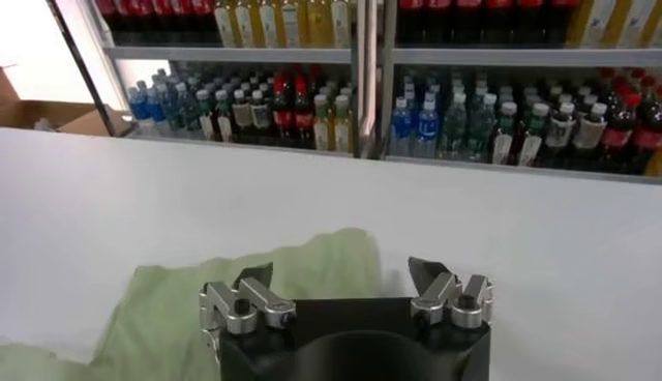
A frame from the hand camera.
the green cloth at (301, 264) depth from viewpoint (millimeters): 233
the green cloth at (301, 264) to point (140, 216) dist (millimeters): 153
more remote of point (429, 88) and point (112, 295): point (429, 88)
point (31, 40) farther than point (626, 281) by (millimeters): 1805
